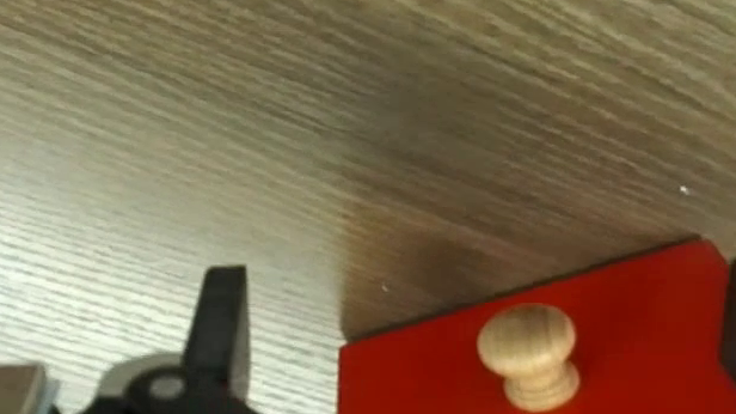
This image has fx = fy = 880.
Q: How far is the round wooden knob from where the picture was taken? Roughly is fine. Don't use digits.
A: twenty-two centimetres
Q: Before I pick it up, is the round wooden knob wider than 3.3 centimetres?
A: no
